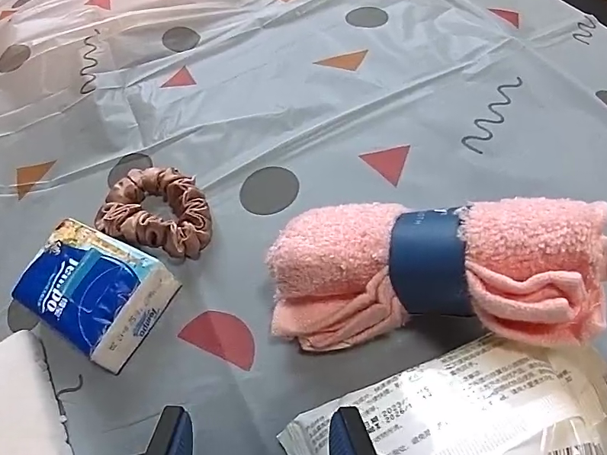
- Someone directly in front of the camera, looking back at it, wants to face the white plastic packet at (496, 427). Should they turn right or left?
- Left
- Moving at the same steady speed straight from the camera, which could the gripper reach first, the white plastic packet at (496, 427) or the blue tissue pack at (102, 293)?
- The white plastic packet
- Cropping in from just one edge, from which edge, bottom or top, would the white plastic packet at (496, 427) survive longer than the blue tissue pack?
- Top
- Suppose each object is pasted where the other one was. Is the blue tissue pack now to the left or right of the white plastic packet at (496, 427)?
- Right
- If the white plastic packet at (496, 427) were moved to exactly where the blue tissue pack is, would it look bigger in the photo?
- No
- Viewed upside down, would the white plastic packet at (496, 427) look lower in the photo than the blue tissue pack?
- No
